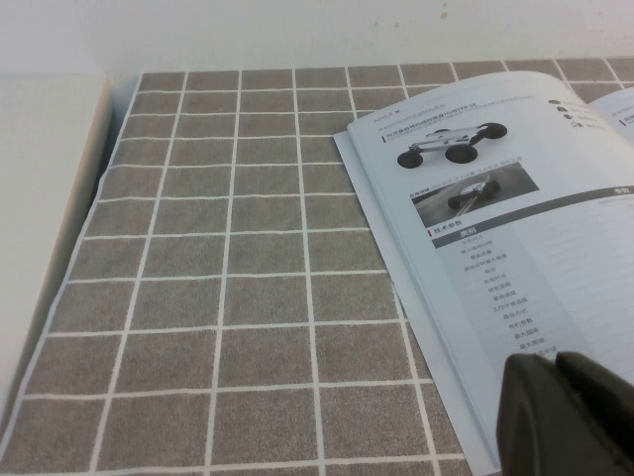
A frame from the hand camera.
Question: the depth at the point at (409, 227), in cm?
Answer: 38.9 centimeters

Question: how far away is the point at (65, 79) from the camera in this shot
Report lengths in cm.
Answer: 57.2 centimeters

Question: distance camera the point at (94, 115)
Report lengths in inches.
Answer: 20.5 inches

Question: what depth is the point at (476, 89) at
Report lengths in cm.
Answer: 49.3 centimeters

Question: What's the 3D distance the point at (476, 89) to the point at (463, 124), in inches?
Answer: 2.1 inches

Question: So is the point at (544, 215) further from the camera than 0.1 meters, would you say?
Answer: yes

